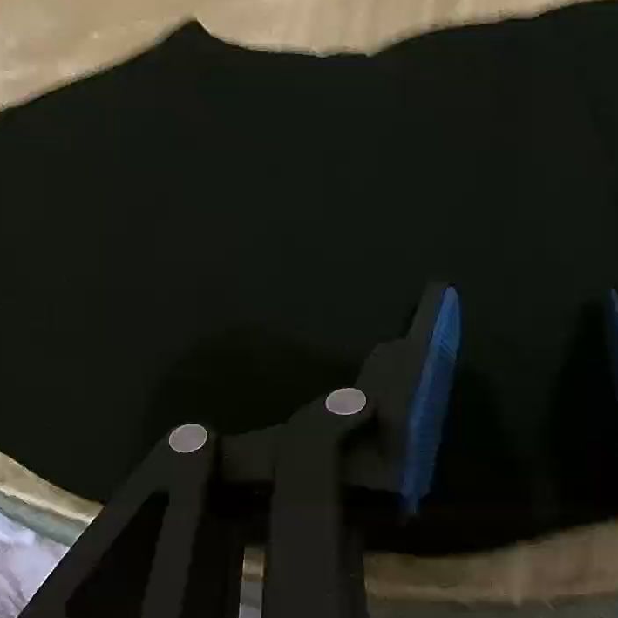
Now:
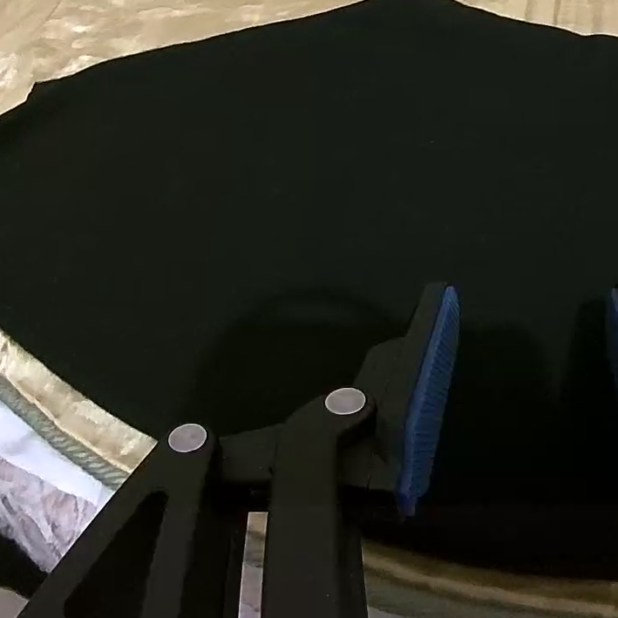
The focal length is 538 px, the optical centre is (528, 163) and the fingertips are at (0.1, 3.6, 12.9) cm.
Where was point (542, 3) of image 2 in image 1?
[299, 27]
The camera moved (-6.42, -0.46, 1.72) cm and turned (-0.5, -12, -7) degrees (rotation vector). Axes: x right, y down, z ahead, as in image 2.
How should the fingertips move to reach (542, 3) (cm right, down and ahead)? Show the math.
In image 1: (299, 27)
Lens distortion: too large to triangulate
Estimated depth: about 26.9 cm
Right of the camera: about 0.7 cm
Down from the camera: about -8.3 cm
From the fingertips = (right, down, depth) - fingertips = (0.7, -8.3, 26.9) - (0.1, 3.6, 12.9) = (0.6, -11.9, 14.0) cm
Between the fingers? no
